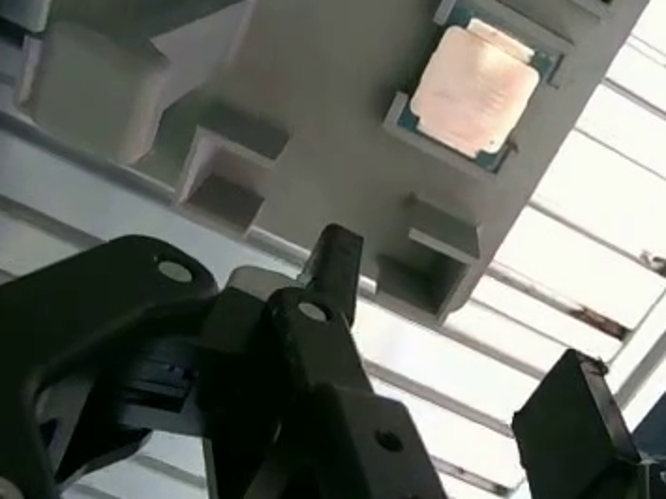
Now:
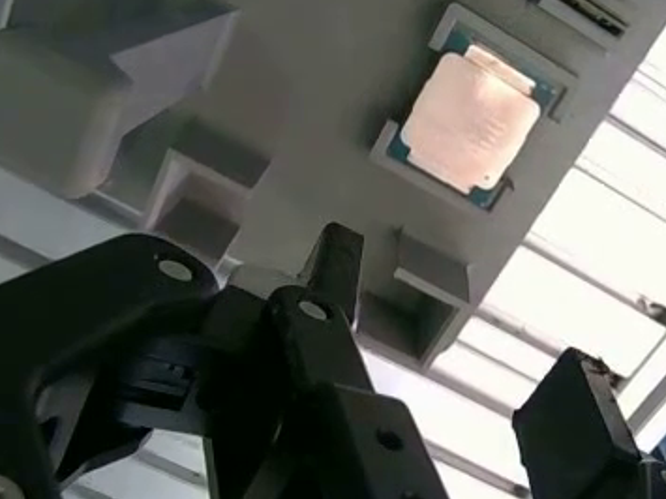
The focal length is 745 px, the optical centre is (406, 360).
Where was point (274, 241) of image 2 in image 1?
[297, 210]
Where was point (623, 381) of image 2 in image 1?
[629, 333]
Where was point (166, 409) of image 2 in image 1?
on the gripper
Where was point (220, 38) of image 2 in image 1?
[242, 21]
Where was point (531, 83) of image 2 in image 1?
[530, 52]
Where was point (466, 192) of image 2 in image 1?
[472, 156]
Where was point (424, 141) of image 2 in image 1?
[432, 110]
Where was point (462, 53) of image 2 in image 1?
[464, 26]
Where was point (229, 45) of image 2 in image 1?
[250, 29]
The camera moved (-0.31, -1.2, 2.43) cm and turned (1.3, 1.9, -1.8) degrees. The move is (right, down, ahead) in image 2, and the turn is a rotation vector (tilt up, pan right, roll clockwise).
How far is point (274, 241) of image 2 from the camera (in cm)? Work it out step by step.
Same point in image 1: (297, 210)
Lens distortion: small
With the camera's turn undone = (297, 210) rotated by (-1.3, -1.9, 1.8) degrees = (277, 223)
Parallax in y = 223 - 241 = -18 px
Pixels from centre = 223 - 360 = -137 px
Depth = (focal length · move down - pixels from centre · move ahead) / parallax = (745 · (-1.2) - (-137) · 2.43) / (-18) = (-894 - (-332.91)) / (-18) = -561.09 / (-18) = 31.2 cm
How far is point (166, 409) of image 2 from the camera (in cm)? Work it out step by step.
Same point in image 1: it moves with the camera, so can't triangulate
Estimated depth ≈ 10.2 cm
